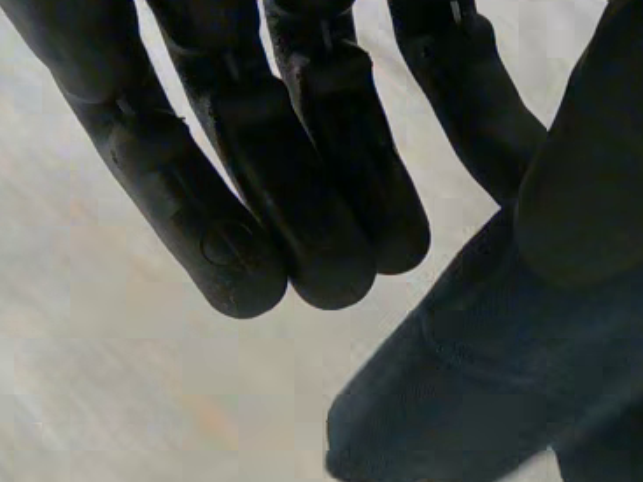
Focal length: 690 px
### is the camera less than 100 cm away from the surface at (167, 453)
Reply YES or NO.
YES

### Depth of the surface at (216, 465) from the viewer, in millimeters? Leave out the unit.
591

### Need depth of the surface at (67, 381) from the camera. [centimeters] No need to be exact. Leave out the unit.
64

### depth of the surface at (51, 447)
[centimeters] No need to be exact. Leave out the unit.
63

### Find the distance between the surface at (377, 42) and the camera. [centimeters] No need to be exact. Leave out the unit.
64

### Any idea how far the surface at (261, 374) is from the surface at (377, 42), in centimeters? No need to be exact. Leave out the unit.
31

